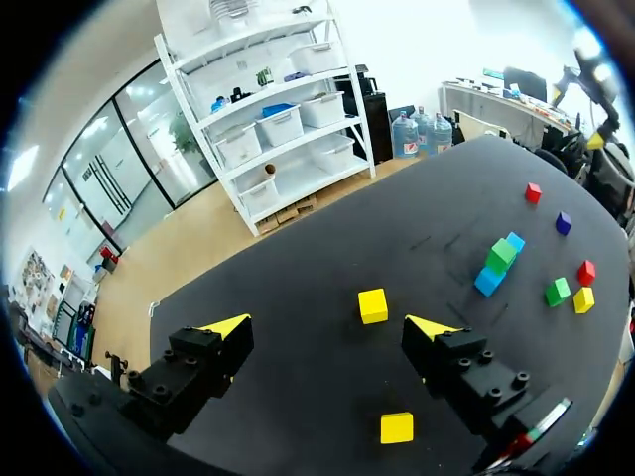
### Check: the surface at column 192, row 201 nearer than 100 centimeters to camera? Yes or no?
no

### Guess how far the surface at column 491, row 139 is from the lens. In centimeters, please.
49.8

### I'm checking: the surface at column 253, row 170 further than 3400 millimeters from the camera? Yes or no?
no

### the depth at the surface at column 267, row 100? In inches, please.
52.5

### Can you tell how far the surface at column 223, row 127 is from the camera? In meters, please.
1.326

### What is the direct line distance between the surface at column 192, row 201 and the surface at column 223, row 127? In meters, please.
1.510

